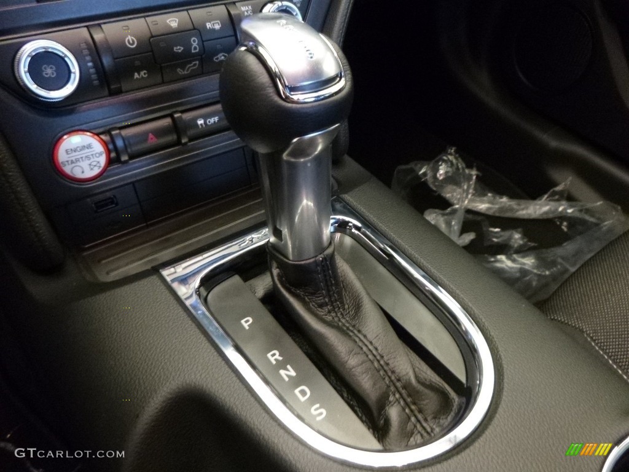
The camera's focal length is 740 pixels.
[request] Need depth of the red start button ring located at (81, 156) from the camera.
1. 115 millimeters 2. 222 millimeters 3. 428 millimeters 4. 60 millimeters
[reply] 3
[request] Seen from the camera, which is farther off, pixel (411, 380) or pixel (285, 35)?
1. pixel (285, 35) 2. pixel (411, 380)
[reply] 2
[request] In this picture, how far from the camera is the automatic gear shifter located at (302, 255)?
1. 846 millimeters 2. 1697 millimeters 3. 422 millimeters
[reply] 3
[request] what depth is the black leather shift boot located at (365, 350) at
1. 103 millimeters 2. 51 millimeters 3. 426 millimeters 4. 210 millimeters
[reply] 3
[request] In this picture, how far from the camera is pixel (346, 172)?
1. 765 millimeters 2. 1530 millimeters 3. 1082 millimeters 4. 541 millimeters
[reply] 4
